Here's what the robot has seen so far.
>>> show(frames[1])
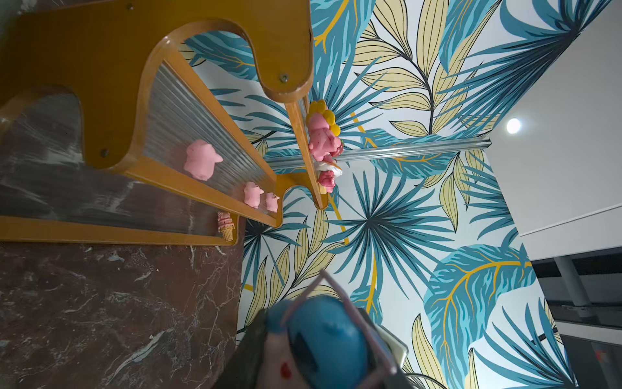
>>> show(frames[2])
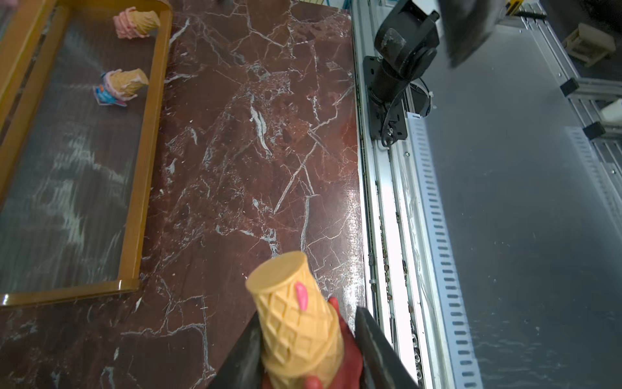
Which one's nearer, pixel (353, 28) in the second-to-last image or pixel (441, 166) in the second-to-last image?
Pixel (353, 28) in the second-to-last image

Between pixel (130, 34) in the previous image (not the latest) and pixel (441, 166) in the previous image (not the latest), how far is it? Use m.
0.937m

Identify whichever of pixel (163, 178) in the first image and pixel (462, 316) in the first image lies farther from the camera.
Pixel (462, 316) in the first image

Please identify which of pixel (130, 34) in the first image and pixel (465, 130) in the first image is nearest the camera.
Pixel (130, 34) in the first image

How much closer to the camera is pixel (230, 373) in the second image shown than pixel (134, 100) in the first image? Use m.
0.107m

